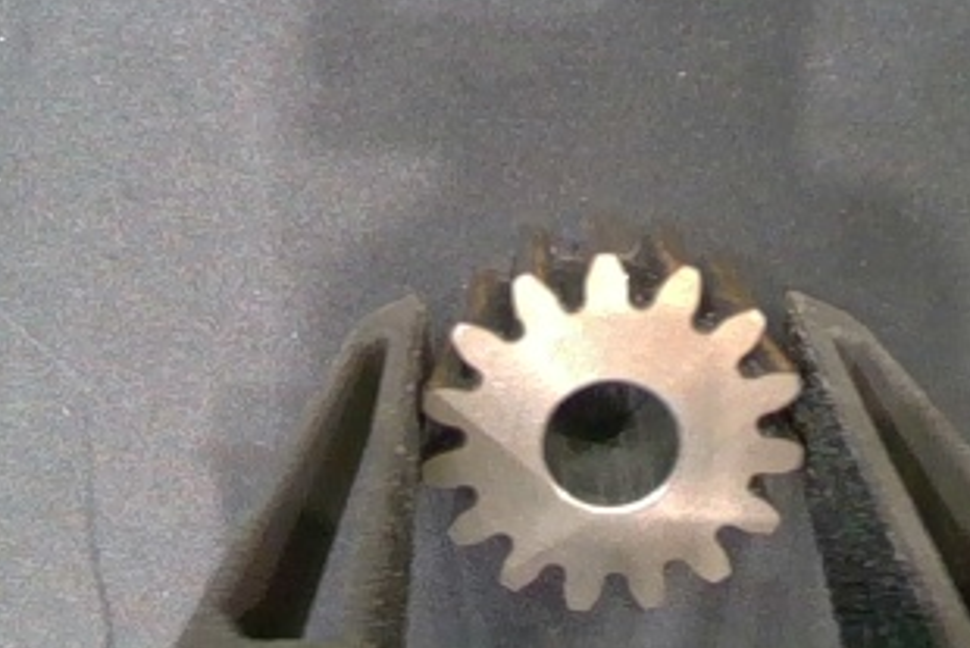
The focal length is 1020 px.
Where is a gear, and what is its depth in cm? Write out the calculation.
Pixel: (608, 461)
Edge pixels: (613, 255), (613, 571)
Apparent size = 571 − 255 = 316 px
Real size ≈ 3.6 cm
Distance from the camera = focal length × real size / apparent size = 1020 × 3.6 / 316 = 11.6 cm
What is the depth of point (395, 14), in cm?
11.8
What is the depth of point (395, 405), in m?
0.10
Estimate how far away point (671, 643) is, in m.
0.15
